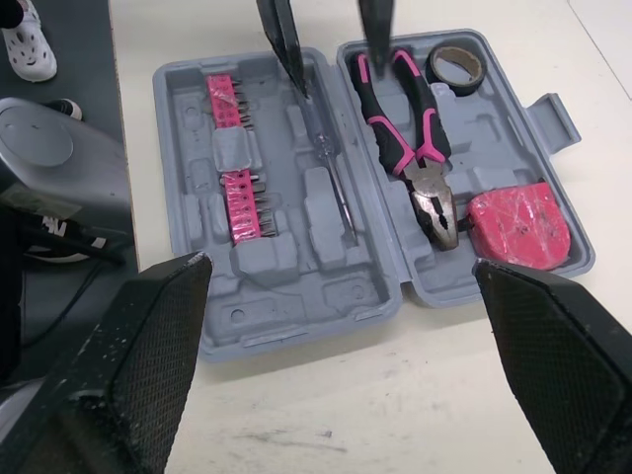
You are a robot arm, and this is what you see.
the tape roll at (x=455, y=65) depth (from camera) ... 29.6 centimetres.
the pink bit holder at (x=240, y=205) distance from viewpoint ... 22.9 centimetres.
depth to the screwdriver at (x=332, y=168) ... 24.5 centimetres.
